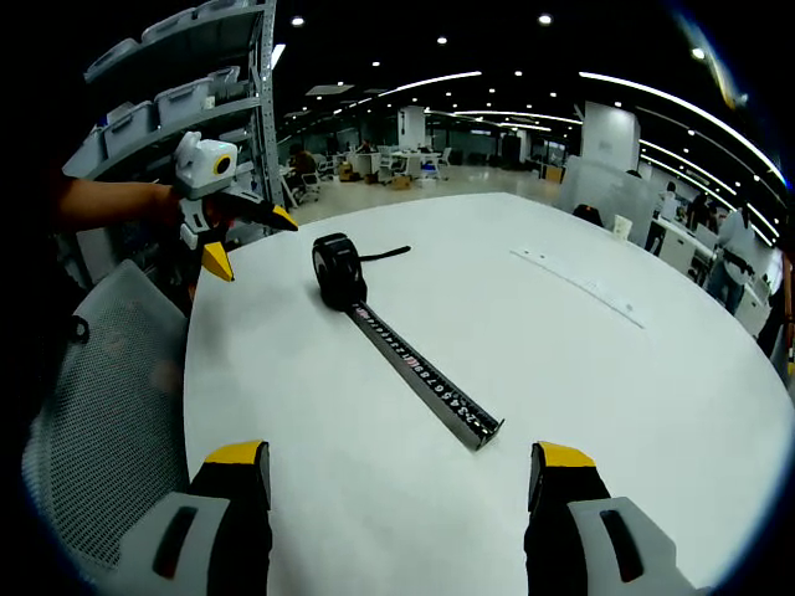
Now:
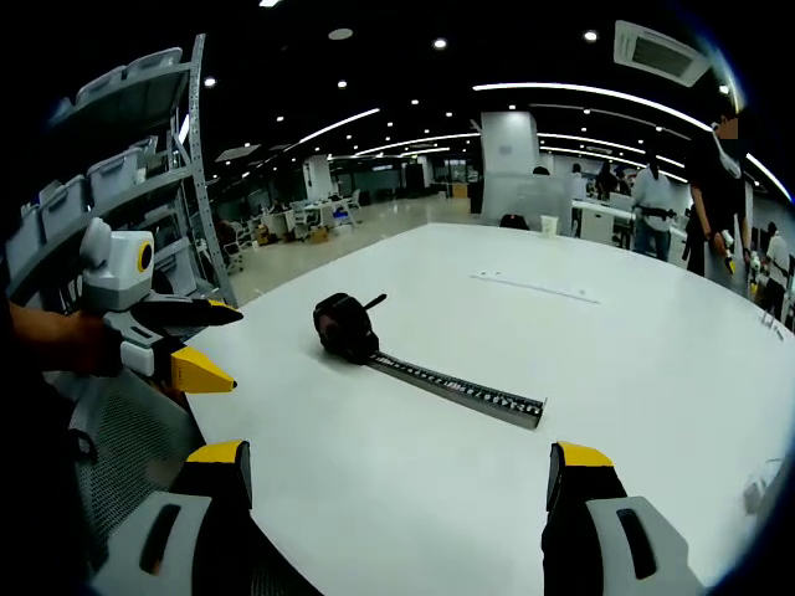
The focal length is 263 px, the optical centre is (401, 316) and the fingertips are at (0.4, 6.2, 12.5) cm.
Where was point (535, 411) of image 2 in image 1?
[484, 429]
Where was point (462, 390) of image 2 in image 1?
[418, 370]
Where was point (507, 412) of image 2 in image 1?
[452, 416]
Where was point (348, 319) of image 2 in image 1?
[337, 261]
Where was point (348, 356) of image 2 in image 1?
[330, 299]
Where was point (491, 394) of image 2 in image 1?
[445, 387]
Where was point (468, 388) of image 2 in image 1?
[426, 370]
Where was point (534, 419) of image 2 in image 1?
[477, 438]
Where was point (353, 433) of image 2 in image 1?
[295, 374]
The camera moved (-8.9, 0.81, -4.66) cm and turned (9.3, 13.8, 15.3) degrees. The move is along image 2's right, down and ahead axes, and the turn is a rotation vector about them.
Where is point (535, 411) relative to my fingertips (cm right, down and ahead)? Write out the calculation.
Match in image 1: (484, 429)
Lens distortion: too large to triangulate
Depth: about 22.5 cm
Right of the camera: about 13.3 cm
Down from the camera: about 9.4 cm
From the fingertips = (right, down, depth) - fingertips = (13.3, 9.4, 22.5) - (0.4, 6.2, 12.5) = (12.9, 3.2, 10.0) cm
If I closed now, would that point be between the fingertips? no
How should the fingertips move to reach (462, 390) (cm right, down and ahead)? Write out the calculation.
Match in image 1: (418, 370)
Lens distortion: small
Corrected for the turn = (418, 370) rotated by (-9.3, -13.8, -15.3) degrees = (375, 418)
Disparity in x = 375 - 462 = -87 px
Pixels from centre = 375 - 401 = -26 px
Depth = (focal length * move right - pixels from centre * move ahead) / disparity = (263 * (-8.9) - (-26) * (-4.66)) / (-87) = (-2340.7 - 121.16) / (-87) = -2461.86 / (-87) = 28.3 cm
Right of the camera: about 6.9 cm
Down from the camera: about 8.3 cm
From the fingertips = (right, down, depth) - fingertips = (6.9, 8.3, 28.3) - (0.4, 6.2, 12.5) = (6.5, 2.1, 15.8) cm
If I closed now, would that point be between the fingertips? no
